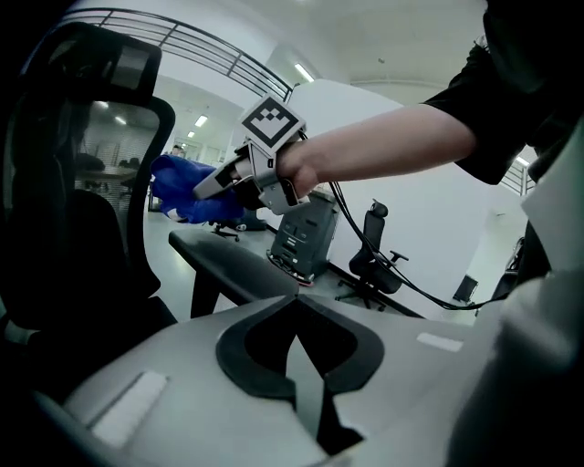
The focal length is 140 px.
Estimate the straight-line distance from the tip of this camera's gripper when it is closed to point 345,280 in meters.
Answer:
2.02

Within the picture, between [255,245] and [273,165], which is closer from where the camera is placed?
[273,165]

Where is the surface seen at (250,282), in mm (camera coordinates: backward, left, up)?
(-158, 53, -66)

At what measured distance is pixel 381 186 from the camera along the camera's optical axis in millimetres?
1612

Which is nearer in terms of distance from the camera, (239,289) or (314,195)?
(239,289)

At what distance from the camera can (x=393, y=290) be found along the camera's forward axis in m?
1.12

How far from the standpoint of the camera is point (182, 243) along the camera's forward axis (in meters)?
0.18

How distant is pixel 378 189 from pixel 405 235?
2.315 feet

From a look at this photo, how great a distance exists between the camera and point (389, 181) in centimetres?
155.1

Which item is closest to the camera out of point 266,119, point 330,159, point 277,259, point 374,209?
point 266,119

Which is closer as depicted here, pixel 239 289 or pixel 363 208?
pixel 239 289

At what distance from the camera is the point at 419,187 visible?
1.32 m

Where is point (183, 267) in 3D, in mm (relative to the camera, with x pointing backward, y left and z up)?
(-1132, 1101, -394)

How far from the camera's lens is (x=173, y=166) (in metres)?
0.15

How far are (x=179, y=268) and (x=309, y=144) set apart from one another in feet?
5.09

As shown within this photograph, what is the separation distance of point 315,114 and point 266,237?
2.61 metres

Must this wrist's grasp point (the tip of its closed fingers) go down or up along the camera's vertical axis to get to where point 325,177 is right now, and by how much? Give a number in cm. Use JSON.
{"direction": "up", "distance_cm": 12.6}

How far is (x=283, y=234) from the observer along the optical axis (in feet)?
5.12

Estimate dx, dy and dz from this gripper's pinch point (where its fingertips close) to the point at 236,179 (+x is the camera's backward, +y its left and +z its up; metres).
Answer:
(-0.066, 0.087, 0.121)

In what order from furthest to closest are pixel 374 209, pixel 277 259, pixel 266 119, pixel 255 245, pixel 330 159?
pixel 255 245 → pixel 277 259 → pixel 374 209 → pixel 330 159 → pixel 266 119

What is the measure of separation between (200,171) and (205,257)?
13.2 cm

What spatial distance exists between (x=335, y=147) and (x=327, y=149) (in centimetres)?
1.1

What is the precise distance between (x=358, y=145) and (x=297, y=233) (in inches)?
51.73

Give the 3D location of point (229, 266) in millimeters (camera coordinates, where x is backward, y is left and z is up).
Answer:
(-173, 87, -52)

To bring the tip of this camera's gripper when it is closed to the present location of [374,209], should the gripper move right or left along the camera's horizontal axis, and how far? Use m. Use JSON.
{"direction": "right", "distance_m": 0.854}

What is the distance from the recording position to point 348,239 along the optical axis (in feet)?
6.18

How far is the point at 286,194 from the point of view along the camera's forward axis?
19.9 centimetres
